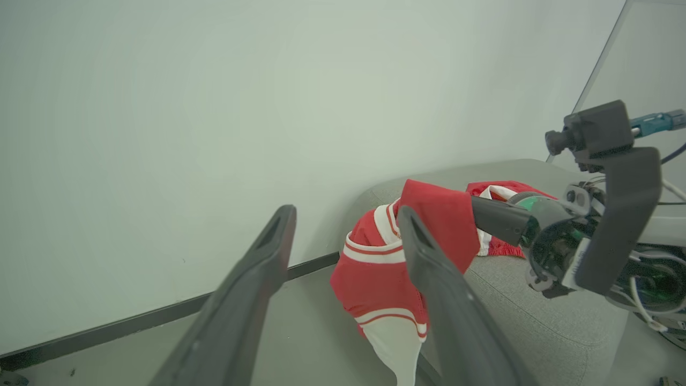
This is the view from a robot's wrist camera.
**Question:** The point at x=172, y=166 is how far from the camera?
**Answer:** about 449 millimeters

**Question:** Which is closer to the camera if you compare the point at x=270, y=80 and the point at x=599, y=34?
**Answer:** the point at x=270, y=80

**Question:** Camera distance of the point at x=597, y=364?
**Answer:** about 352 millimeters

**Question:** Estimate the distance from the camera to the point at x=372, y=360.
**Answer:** about 609 millimeters

